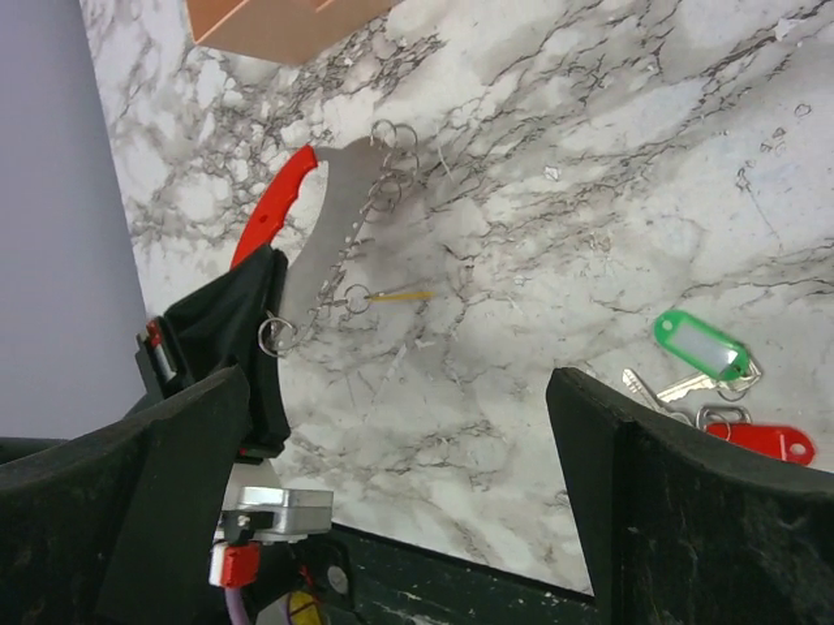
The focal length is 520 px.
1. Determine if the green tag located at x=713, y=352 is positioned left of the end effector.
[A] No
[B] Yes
A
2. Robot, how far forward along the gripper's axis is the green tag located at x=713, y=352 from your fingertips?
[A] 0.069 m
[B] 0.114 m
A
